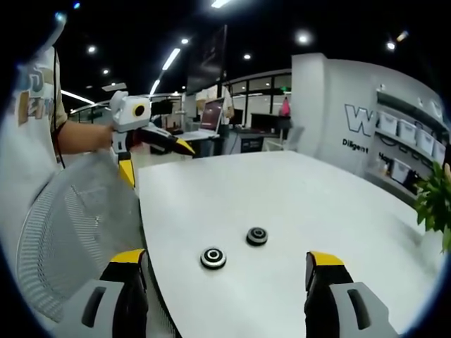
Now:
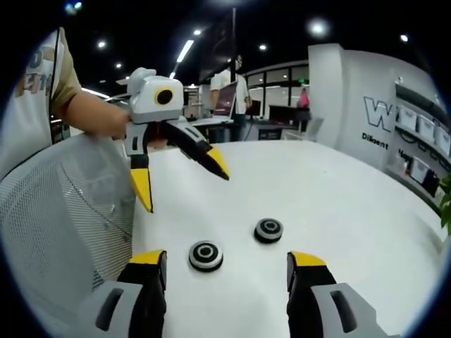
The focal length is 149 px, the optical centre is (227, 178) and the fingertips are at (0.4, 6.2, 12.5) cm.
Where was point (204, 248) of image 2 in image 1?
[212, 252]
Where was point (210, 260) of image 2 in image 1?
[217, 261]
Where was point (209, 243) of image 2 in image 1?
[215, 249]
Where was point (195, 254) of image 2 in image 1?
[206, 256]
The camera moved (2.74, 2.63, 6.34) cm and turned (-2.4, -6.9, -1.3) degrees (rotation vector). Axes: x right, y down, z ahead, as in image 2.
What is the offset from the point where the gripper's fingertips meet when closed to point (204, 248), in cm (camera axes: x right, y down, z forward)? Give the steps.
Same point in image 1: (212, 252)
Lens distortion: small
Corrected for the turn = (212, 252) rotated by (2.4, 6.9, 1.3) degrees = (229, 244)
Parallax in x = 229 - 204 = 25 px
Pixels from centre = 229 - 227 = 2 px
Depth = (focal length × move right - pixels from centre × move ahead) / parallax = (149 × 2.74 - 2 × 6.34) / 25 = (408.26 - 12.68) / 25 = 395.58 / 25 = 15.8 cm
Right of the camera ≈ -2.7 cm
Down from the camera ≈ 8.1 cm
Offset = (right, down, depth) - fingertips = (-2.7, 8.1, 15.8) - (0.4, 6.2, 12.5) = (-3.1, 1.9, 3.3) cm
Is that point where the fingertips would close? no
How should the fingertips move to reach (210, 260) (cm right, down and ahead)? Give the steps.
Same point in image 1: (217, 261)
Lens distortion: significant, but it mostly cancels in the depth
Corrected for the turn = (217, 261) rotated by (2.4, 6.9, 1.3) degrees = (233, 253)
Parallax in x = 233 - 210 = 23 px
Pixels from centre = 233 - 227 = 6 px
Depth = (focal length × move right - pixels from centre × move ahead) / parallax = (149 × 2.74 - 6 × 6.34) / 23 = (408.26 - 38.04) / 23 = 370.22 / 23 = 16.1 cm
Right of the camera ≈ -2.1 cm
Down from the camera ≈ 10.0 cm
Offset = (right, down, depth) - fingertips = (-2.1, 10.0, 16.1) - (0.4, 6.2, 12.5) = (-2.5, 3.8, 3.6) cm
Is that point where the fingertips would close? no
